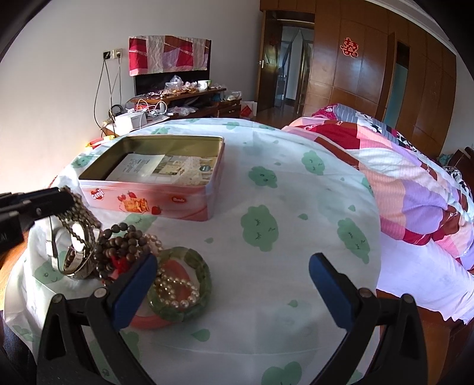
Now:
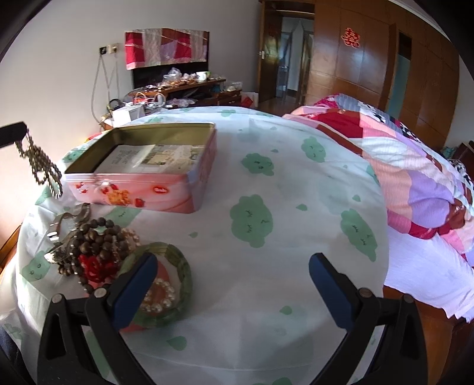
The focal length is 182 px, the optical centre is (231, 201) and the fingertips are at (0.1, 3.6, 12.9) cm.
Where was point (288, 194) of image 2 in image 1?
[291, 205]
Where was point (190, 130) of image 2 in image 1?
[200, 143]
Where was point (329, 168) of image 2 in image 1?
[327, 180]
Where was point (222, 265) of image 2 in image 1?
[236, 267]
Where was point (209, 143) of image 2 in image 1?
[220, 157]
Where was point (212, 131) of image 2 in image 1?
[222, 145]
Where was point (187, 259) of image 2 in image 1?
[206, 262]
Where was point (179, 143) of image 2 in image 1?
[188, 154]
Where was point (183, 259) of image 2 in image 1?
[203, 262]
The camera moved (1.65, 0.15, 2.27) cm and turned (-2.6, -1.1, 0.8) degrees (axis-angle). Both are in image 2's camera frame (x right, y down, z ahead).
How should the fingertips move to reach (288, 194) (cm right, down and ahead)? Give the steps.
Match in image 1: (291, 205)
Lens distortion: small
Without the rotation = (291, 205) rotated by (2.6, 1.1, -0.8) degrees = (295, 196)
Disparity in x = 295 − 288 = 7 px, too small to triangulate
Depth by eye ≈ 21.1 cm
Right of the camera ≈ 6.9 cm
Down from the camera ≈ -0.9 cm
Offset = (right, down, depth) − fingertips = (6.9, -0.9, 21.1) − (0.1, 3.6, 12.9) = (6.8, -4.5, 8.2) cm
Would closing now pinch that exact spot? no
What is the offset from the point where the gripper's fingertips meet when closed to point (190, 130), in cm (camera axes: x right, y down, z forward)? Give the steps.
Match in image 1: (200, 143)
Lens distortion: too large to triangulate
Depth by eye ≈ 27.5 cm
Right of the camera ≈ -6.6 cm
Down from the camera ≈ -11.6 cm
Offset = (right, down, depth) − fingertips = (-6.6, -11.6, 27.5) − (0.1, 3.6, 12.9) = (-6.7, -15.2, 14.6) cm
Would closing now pinch that exact spot? no
